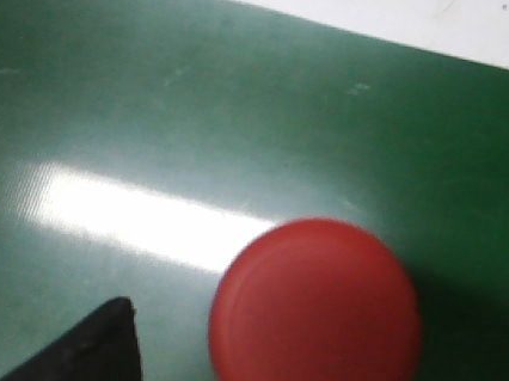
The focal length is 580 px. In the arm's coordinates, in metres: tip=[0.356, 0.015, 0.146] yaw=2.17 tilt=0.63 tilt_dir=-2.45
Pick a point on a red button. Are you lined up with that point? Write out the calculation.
Red button: at (317, 325)
Spot straight below the gripper: (336, 337)
Gap right in the picture ≈ -0.002 m
Gap up in the picture ≈ 0.003 m
Picture right, in the arm's axes = (cos(yaw), sin(yaw)) = (cos(2.17), sin(2.17)) = (-0.564, 0.826)
Picture up, in the arm's axes = (-sin(yaw), cos(yaw)) = (-0.826, -0.564)
Move = gap right × picture right + gap up × picture up = -0.002 × (-0.564, 0.826) + 0.003 × (-0.826, -0.564) = (-0.001, -0.003) m
Target = tip + move = (0.356, 0.015) + (-0.001, -0.003) = (0.355, 0.012) m
Length of the move = √((-0.001)² + (-0.003)²) = 0.003 m
Lined up (within 0.02 m)? 0.003 < 0.02, so yes
